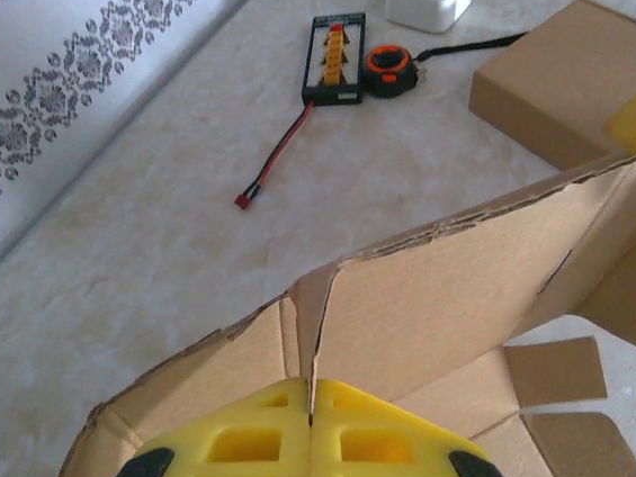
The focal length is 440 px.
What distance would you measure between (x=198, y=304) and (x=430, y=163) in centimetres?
26.3

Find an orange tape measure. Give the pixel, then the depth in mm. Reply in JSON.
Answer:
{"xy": [390, 68], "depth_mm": 473}

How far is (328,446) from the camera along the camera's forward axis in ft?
0.214

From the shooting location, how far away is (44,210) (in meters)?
0.506

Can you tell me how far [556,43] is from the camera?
42.7 cm

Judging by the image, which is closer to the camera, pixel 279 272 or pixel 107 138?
pixel 279 272

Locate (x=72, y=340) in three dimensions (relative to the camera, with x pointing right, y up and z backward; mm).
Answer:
(-229, -95, -404)

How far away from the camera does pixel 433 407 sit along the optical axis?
0.273 m

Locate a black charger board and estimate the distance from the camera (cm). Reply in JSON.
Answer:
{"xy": [336, 59], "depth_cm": 51.1}

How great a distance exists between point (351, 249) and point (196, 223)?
163 millimetres

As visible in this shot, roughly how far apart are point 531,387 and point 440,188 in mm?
201

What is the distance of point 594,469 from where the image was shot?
0.272 meters

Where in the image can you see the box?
[462,295]

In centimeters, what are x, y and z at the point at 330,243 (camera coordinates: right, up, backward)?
(1.1, -0.5, -41.5)

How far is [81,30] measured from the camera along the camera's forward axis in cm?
48.2

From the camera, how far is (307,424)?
0.235 feet

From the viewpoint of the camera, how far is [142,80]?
57.3cm

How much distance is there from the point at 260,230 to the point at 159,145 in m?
0.184

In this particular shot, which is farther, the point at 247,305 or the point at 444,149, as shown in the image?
the point at 444,149

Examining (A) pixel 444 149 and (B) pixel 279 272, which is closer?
(B) pixel 279 272

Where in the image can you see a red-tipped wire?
(243, 201)
